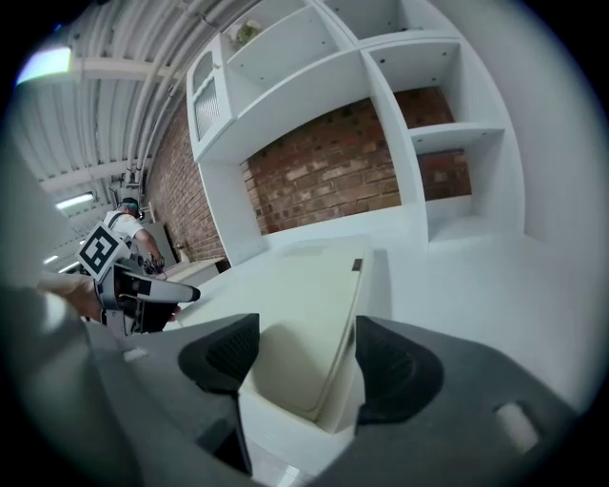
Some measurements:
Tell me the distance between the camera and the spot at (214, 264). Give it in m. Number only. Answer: 1.078
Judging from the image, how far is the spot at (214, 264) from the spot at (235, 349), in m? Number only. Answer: 1.244
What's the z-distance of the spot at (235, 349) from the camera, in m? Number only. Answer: 0.062
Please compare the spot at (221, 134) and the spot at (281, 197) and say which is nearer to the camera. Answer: spot at (221, 134)
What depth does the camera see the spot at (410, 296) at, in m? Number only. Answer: 0.187
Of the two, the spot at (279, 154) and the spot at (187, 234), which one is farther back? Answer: spot at (187, 234)
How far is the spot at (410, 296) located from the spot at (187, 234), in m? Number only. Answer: 2.069
